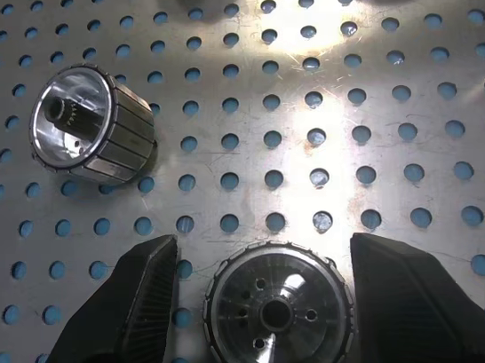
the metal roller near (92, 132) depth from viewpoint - 11 centimeters
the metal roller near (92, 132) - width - 4 centimeters
